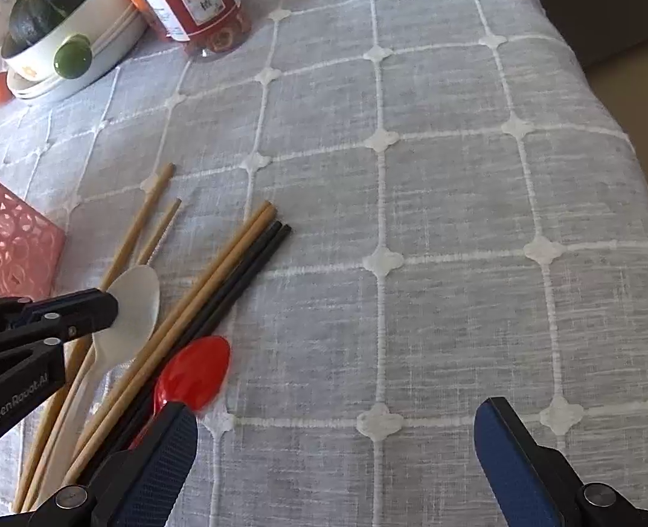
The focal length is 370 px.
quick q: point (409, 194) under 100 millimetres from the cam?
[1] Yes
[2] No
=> 2
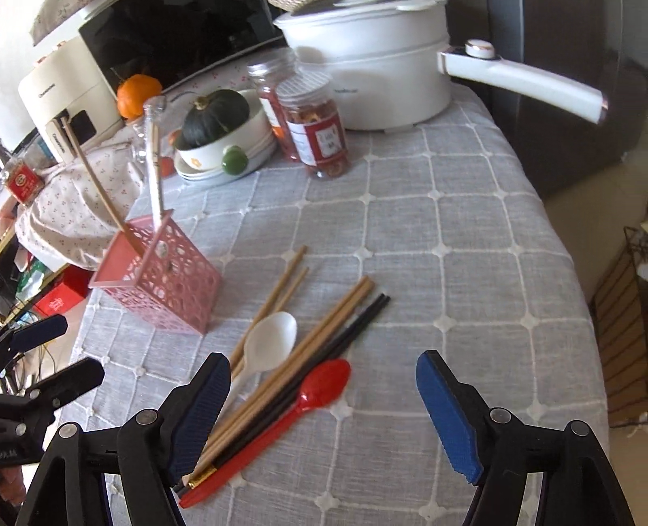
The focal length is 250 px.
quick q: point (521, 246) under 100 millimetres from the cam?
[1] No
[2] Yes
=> 1
